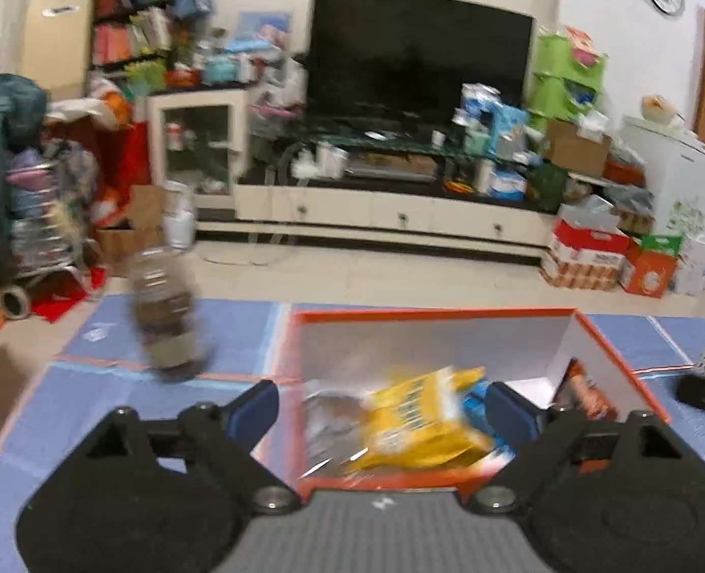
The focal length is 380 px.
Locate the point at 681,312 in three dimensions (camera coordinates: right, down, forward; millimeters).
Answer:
(1612, 122, 1335)

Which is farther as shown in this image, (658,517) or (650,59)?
(650,59)

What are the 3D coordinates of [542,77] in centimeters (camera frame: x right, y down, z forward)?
(93.8, -107.4, 153.1)

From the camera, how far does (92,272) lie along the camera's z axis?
124.8cm

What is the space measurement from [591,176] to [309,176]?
50.76 inches

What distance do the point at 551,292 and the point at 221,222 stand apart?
1.43 meters

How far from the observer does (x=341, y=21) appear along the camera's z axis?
1.40 m

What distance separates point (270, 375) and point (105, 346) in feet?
0.76

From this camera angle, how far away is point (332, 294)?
51.79 inches

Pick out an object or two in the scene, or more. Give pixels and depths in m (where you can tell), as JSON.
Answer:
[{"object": "blue mat", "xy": [628, 343], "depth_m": 0.468}, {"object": "silvery packet", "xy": [326, 414], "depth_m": 0.288}, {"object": "orange-rimmed box", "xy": [425, 314], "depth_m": 0.335}, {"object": "clear plastic bottle", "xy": [164, 313]}, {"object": "yellow snack packet", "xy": [420, 422], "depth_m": 0.240}]

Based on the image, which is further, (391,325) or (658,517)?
(391,325)

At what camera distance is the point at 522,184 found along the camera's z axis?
1.43 metres

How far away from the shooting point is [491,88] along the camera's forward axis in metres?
1.47

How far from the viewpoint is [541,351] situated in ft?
1.22

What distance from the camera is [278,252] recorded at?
155.1cm

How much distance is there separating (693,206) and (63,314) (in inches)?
114.33

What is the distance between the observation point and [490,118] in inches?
56.73

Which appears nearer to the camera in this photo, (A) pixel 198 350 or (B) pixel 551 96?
(A) pixel 198 350
